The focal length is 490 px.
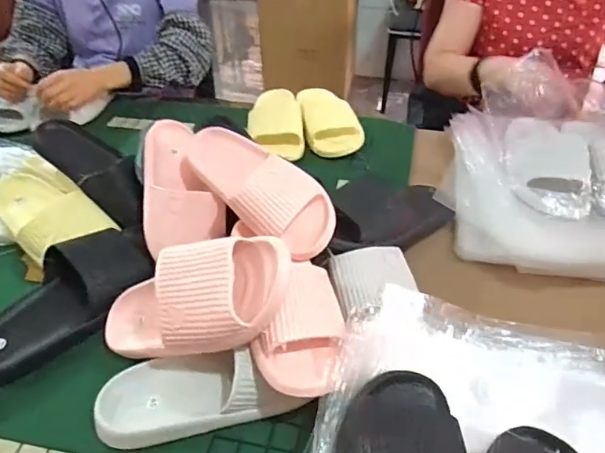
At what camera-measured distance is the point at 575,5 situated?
93.3 centimetres

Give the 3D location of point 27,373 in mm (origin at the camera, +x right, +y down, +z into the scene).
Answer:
(-302, 162, 550)

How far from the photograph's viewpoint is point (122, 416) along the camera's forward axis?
0.49m

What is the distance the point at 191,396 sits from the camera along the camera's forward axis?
0.52 meters

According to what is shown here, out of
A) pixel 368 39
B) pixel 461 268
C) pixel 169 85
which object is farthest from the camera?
pixel 368 39

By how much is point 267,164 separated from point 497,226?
32.3cm

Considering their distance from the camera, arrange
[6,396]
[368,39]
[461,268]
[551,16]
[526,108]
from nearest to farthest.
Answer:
[6,396]
[461,268]
[526,108]
[551,16]
[368,39]

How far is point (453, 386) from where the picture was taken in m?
0.49

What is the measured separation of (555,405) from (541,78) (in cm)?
54.6

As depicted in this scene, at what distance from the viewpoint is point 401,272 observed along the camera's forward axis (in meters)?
0.59

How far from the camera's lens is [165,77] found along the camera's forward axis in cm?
105.0

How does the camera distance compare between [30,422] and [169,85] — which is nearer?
[30,422]

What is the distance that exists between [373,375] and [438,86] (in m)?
0.75

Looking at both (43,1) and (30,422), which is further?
(43,1)

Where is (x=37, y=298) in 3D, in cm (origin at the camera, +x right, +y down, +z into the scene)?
(-32.0, 8.8, 60.3)

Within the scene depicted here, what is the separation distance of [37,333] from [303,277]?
13.08 inches

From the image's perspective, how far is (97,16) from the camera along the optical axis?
111.4 centimetres

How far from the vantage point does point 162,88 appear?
1.10 m

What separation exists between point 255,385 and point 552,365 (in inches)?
11.94

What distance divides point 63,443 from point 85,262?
20.4 centimetres

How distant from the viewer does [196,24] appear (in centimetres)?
107.6

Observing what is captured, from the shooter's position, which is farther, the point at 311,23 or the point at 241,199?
the point at 311,23

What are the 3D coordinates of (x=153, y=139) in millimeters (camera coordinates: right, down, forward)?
(-201, -118, 669)
